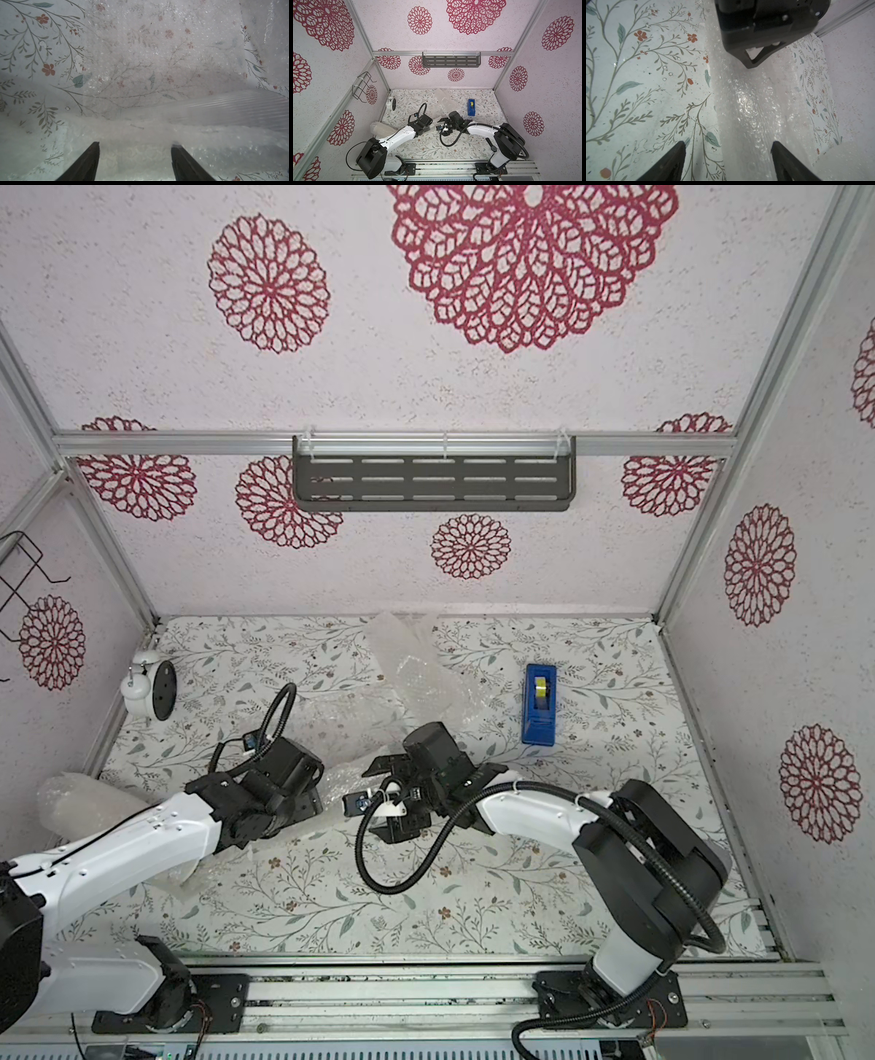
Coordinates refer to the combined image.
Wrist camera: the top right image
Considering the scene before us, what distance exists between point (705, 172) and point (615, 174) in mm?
103

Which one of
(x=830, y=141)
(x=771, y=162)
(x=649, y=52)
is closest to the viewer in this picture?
(x=649, y=52)

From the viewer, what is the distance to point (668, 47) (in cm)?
17.1

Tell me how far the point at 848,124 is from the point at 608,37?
70.4 cm

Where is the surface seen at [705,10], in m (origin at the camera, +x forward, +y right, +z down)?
(0.228, -0.055, -0.167)

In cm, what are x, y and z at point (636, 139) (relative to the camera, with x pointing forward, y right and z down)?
(12.8, -11.7, 5.6)

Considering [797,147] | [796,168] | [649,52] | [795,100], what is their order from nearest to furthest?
[796,168]
[649,52]
[797,147]
[795,100]

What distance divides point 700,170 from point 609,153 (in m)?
0.108

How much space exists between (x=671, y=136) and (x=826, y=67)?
2.153 ft

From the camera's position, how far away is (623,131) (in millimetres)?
124

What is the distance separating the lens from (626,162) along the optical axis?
0.390 ft

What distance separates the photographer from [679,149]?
0.283 feet

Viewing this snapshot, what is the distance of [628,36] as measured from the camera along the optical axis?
5.85 inches

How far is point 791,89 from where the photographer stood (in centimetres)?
31.4

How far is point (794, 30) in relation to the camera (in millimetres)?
62

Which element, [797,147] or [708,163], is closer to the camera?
[708,163]

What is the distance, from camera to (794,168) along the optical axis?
0.219 ft

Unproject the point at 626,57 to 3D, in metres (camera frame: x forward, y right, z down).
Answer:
(0.141, -0.147, -0.043)

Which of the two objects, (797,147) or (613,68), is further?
(797,147)

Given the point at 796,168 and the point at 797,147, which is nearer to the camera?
the point at 796,168

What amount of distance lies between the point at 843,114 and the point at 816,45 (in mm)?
299

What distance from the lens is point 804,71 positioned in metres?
0.379

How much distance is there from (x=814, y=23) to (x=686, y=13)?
225mm
